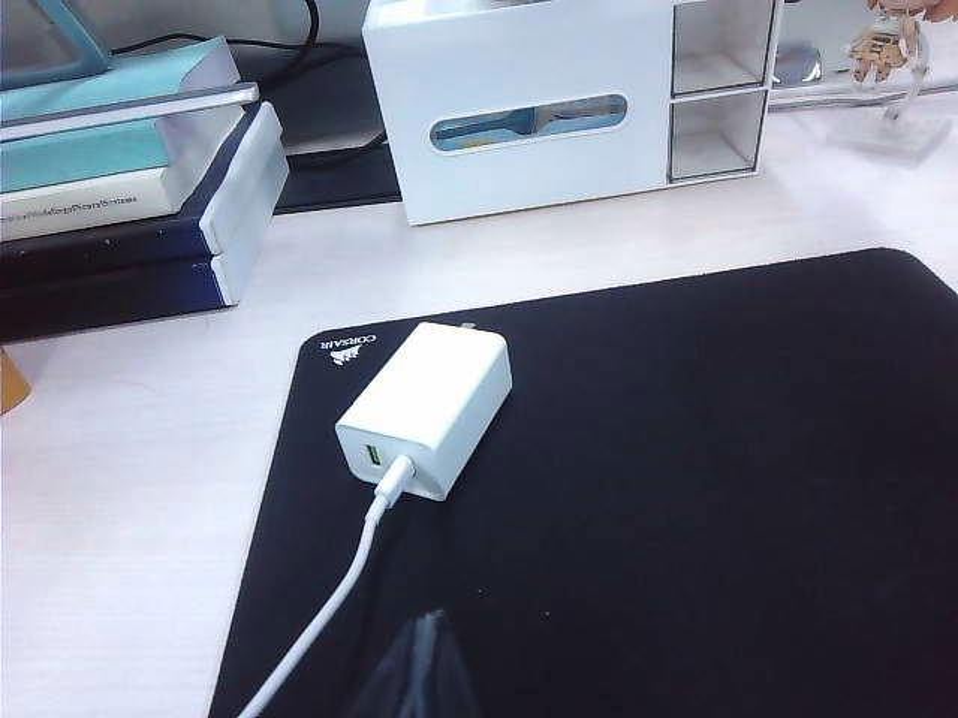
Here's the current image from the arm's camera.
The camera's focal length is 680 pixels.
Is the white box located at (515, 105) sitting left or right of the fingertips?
right

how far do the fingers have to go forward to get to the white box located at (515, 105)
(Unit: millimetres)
roughly 364 mm

